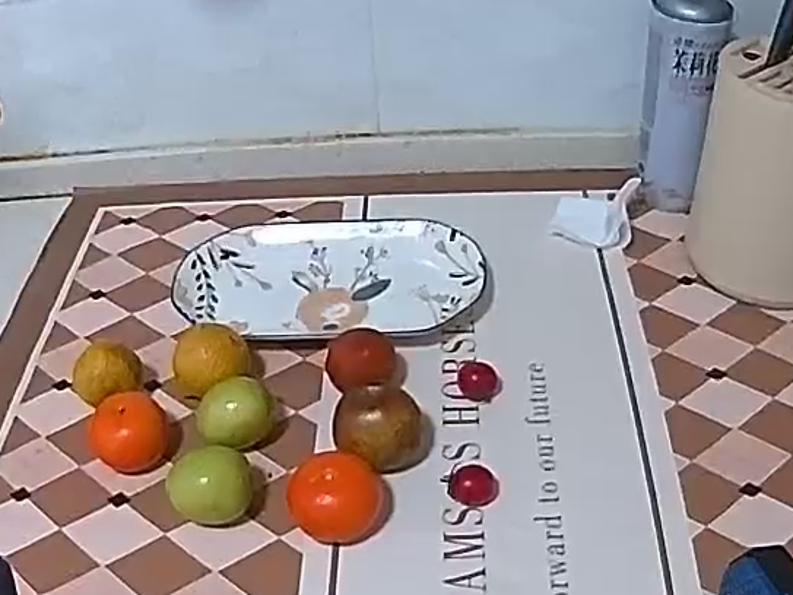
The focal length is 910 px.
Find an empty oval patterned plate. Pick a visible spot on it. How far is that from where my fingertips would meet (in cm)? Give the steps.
Where the fingertips would meet: pixel (370, 548), depth ≈ 12.9 cm
Empty oval patterned plate: pixel (335, 274), depth ≈ 83.4 cm
Ahead = object depth - fingertip depth = 83.4 - 12.9 = 70.5 cm
Right of the fingertips ≈ -2.7 cm
Down from the fingertips ≈ -5.9 cm
Total distance = sqrt(ahead^2 + right^2 + down^2) = sqrt(70.5^2 + (-2.7)^2 + (-5.9)^2) = 70.8 cm
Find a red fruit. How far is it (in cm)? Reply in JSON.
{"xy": [362, 357], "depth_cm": 69.5}
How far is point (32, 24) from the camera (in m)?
0.870
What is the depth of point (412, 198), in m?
0.930
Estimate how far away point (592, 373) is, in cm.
72.3
